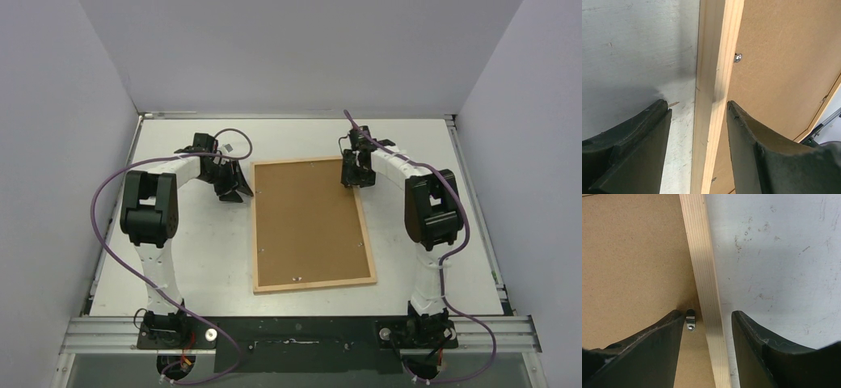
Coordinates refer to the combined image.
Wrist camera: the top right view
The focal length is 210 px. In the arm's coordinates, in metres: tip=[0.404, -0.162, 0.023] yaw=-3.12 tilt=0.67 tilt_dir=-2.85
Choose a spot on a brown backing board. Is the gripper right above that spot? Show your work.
Brown backing board: at (801, 33)
Where the gripper would land: (685, 92)
Error right in the picture ≈ 0.136 m
Error up in the picture ≈ 0.006 m
Picture right, in the arm's axes = (cos(yaw), sin(yaw)) = (cos(-3.12), sin(-3.12)) = (-1.000, -0.022)
Picture up, in the arm's axes = (-sin(yaw), cos(yaw)) = (0.022, -1.000)
Move = error right × picture right + error up × picture up = 0.136 × (-1.000, -0.022) + 0.006 × (0.022, -1.000) = (-0.136, -0.009) m
Target = tip + move = (0.404, -0.162) + (-0.136, -0.009) = (0.268, -0.171) m
Distance to move = √((-0.136)² + (-0.009)²) = 0.136 m
Lined up (within 0.02 m)? 0.136 ≥ 0.02, so no
